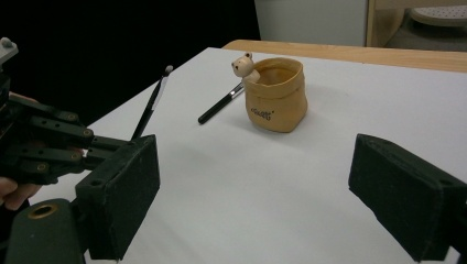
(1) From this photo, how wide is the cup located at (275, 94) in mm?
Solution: 74 mm
